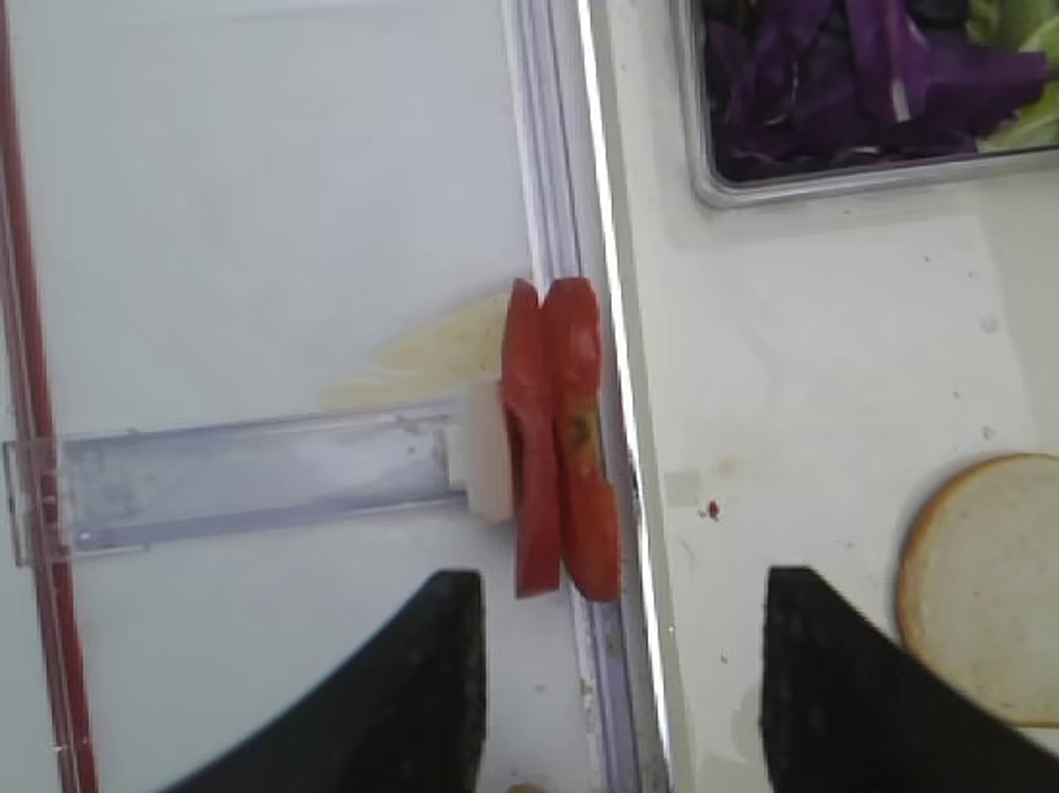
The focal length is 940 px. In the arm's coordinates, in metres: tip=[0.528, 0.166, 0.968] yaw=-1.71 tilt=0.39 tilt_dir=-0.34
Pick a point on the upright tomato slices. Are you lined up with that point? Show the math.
Upright tomato slices: at (566, 440)
Where the gripper would land: (580, 528)
Gap right in the image ≈ -0.003 m
Gap up in the image ≈ 0.024 m
Image right, in the arm's axes = (cos(yaw), sin(yaw)) = (cos(-1.71), sin(-1.71)) = (-0.139, -0.990)
Image up, in the arm's axes = (-sin(yaw), cos(yaw)) = (0.990, -0.139)
Move = gap right * image right + gap up * image up = -0.003 * (-0.139, -0.990) + 0.024 * (0.990, -0.139) = (0.024, 0.000) m
Target = tip + move = (0.528, 0.166) + (0.024, 0.000) = (0.552, 0.166) m
Length of the move = sqrt(0.024^2 + 0.000^2) = 0.024 m
Lined up (within 0.02 m)? 0.024 >= 0.02, so no
